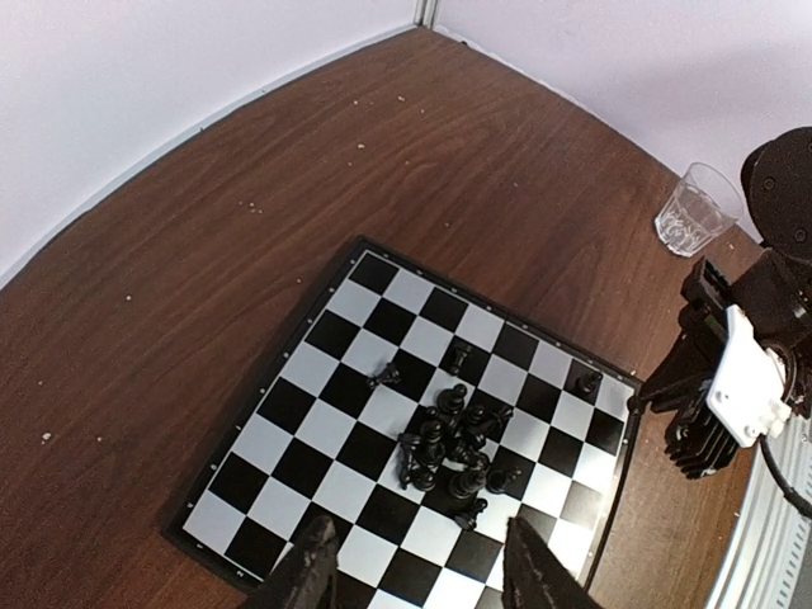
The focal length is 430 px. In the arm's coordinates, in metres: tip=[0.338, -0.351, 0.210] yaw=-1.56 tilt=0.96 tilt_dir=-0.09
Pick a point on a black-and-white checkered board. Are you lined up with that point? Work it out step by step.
Black-and-white checkered board: pixel (308, 453)
Going straight down, the gripper lands at: (380, 542)
Offset right in the picture ~ -0.049 m
Offset up in the picture ~ 0.056 m
Picture right, in the arm's axes = (cos(yaw), sin(yaw)) = (cos(-1.56), sin(-1.56)) = (0.011, -1.000)
Picture up, in the arm's axes = (-sin(yaw), cos(yaw)) = (1.000, 0.011)
Move = offset right * picture right + offset up * picture up = -0.049 * (0.011, -1.000) + 0.056 * (1.000, 0.011) = (0.055, 0.050) m
New position = tip + move = (0.338, -0.351) + (0.055, 0.050) = (0.393, -0.301) m
Length of the move = sqrt(0.055**2 + 0.050**2) = 0.074 m
Lined up (within 0.02 m)? 0.074 >= 0.02, so no
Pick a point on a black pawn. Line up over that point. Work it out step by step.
Black pawn: pixel (466, 519)
Going straight down, the gripper lands at: (380, 542)
Offset right in the picture ~ 0.053 m
Offset up in the picture ~ 0.014 m
Picture right, in the arm's axes = (cos(yaw), sin(yaw)) = (cos(-1.56), sin(-1.56)) = (0.011, -1.000)
Picture up, in the arm's axes = (-sin(yaw), cos(yaw)) = (1.000, 0.011)
Move = offset right * picture right + offset up * picture up = 0.053 * (0.011, -1.000) + 0.014 * (1.000, 0.011) = (0.015, -0.053) m
New position = tip + move = (0.338, -0.351) + (0.015, -0.053) = (0.353, -0.404) m
Length of the move = sqrt(0.015**2 + (-0.053)**2) = 0.055 m
Lined up already (within 0.02 m)? 0.055 >= 0.02, so no
